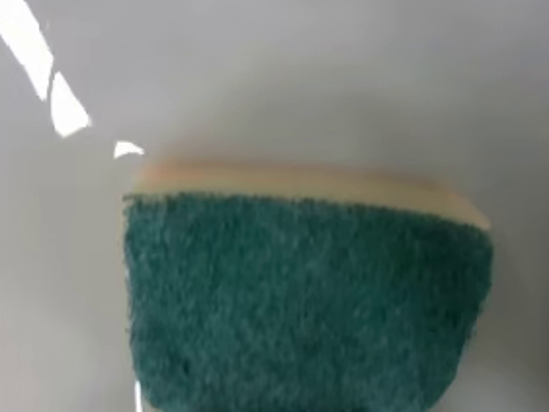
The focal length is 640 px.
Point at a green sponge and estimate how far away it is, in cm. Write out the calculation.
Position in the image: (309, 338)
Opposite edges: (141, 388), (446, 388)
Size in pixels = 446 - 141 = 305 px
Actual size ≈ 4.7 cm
Depth = focal length × actual size / size in pixels = 640 × 4.7 / 305 = 9.9 cm
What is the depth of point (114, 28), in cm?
11.0
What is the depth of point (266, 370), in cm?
9.4
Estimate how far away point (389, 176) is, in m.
0.117
